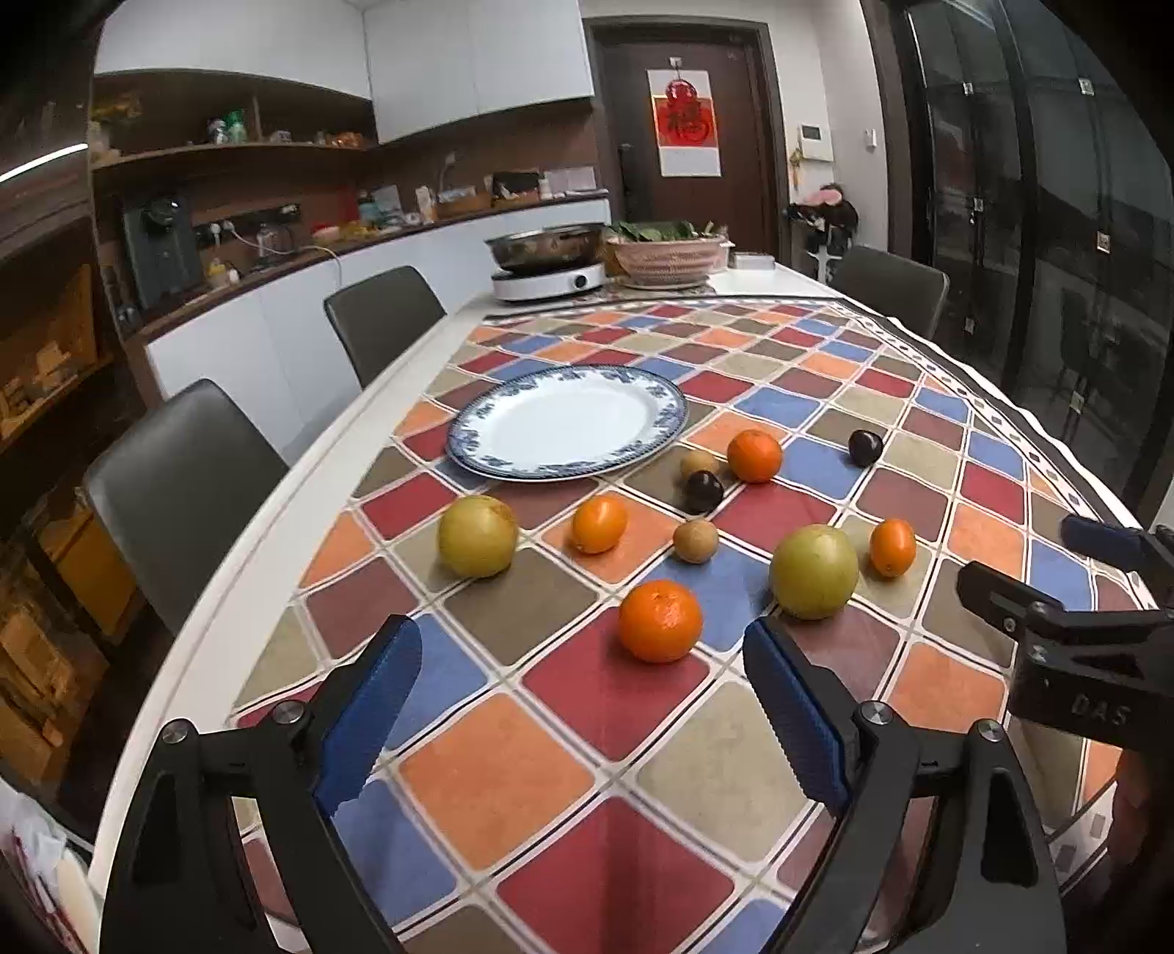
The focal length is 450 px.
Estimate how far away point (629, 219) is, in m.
2.093
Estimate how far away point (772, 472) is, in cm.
29.2
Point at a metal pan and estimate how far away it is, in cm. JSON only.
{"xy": [548, 249], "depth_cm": 78.6}
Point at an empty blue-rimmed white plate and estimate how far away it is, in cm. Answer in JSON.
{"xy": [568, 421], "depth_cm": 40.8}
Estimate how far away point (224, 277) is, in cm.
97.2
